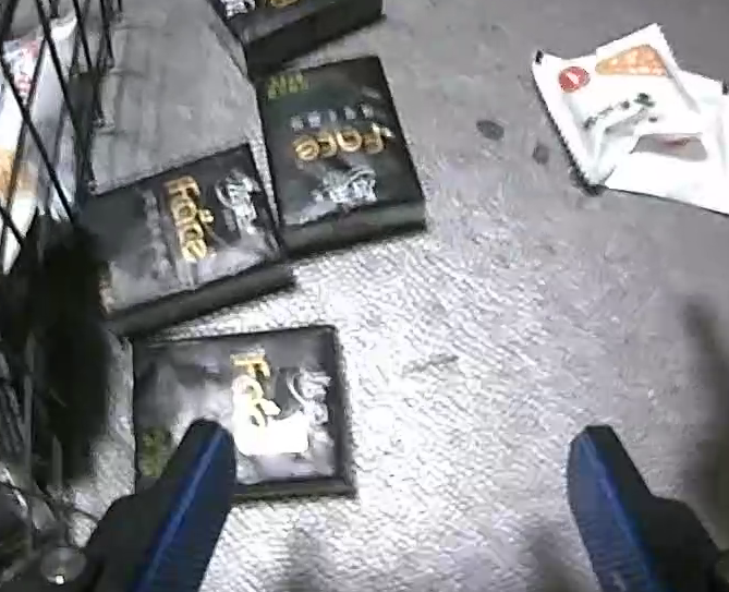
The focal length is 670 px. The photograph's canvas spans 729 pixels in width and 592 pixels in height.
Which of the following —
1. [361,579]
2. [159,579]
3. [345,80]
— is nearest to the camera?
[159,579]

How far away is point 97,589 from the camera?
2.97 inches

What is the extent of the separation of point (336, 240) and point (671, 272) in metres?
0.118

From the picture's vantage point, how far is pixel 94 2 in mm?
267

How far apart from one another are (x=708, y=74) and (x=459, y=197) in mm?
129

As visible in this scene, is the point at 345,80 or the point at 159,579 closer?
the point at 159,579

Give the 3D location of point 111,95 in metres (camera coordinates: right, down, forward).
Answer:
(-0.103, -0.079, 0.248)

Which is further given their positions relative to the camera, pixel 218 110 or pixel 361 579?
pixel 218 110

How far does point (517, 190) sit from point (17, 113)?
0.178 meters

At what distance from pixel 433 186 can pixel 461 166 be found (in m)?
0.013

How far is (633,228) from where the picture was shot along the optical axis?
0.224 m

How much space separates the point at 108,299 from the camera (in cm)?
19.6

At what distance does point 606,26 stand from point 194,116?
17.5 cm

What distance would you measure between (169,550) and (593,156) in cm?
19.4

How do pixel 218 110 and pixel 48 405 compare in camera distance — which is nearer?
pixel 48 405

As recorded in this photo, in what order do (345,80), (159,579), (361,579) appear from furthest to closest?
(345,80) → (361,579) → (159,579)

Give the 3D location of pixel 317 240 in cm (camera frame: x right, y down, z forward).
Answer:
(-1.5, -1.8, 21.5)

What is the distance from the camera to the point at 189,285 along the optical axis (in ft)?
0.651

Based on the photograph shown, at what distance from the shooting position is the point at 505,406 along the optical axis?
20.5 cm

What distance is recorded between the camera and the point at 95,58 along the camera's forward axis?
255 millimetres

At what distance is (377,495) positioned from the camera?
0.197 metres

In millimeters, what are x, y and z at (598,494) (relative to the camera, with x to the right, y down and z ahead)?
(37, 32, 100)

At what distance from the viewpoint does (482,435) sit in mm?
202
